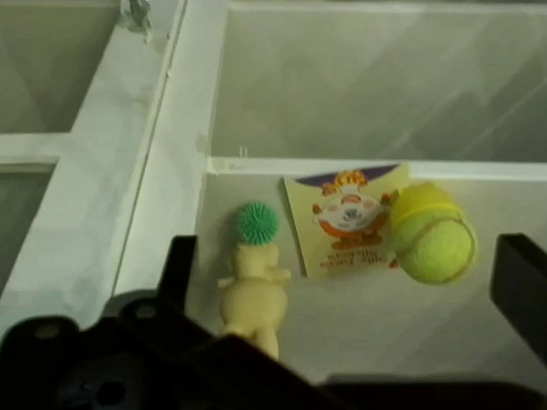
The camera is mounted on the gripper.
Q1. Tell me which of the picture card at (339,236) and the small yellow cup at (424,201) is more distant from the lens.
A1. the picture card

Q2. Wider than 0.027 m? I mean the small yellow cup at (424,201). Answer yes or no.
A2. yes

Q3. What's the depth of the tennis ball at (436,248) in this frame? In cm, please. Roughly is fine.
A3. 41 cm

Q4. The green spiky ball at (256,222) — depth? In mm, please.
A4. 470 mm

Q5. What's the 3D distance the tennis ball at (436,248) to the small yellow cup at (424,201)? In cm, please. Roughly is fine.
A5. 4 cm

